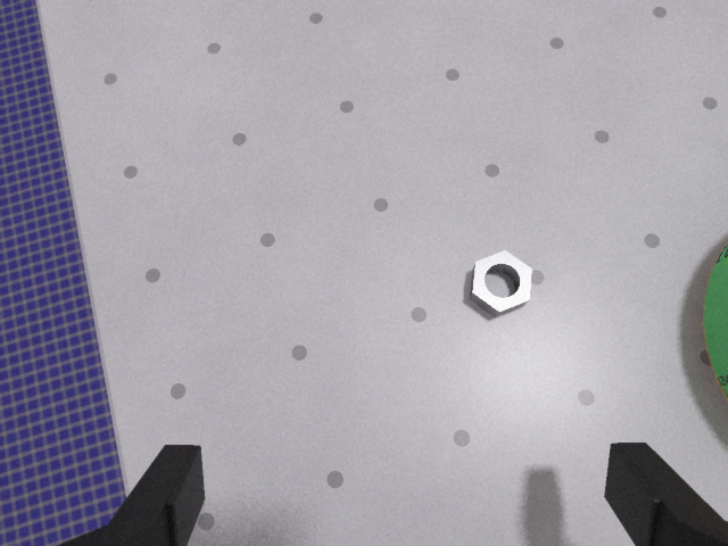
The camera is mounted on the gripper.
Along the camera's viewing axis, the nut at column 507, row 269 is 18 cm out.
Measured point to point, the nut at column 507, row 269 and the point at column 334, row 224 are 5 cm apart.
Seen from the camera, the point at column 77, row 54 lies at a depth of 21 cm.
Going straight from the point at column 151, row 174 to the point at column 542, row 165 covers 13 cm.
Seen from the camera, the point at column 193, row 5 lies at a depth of 21 cm.
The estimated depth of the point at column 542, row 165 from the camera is 19 cm.
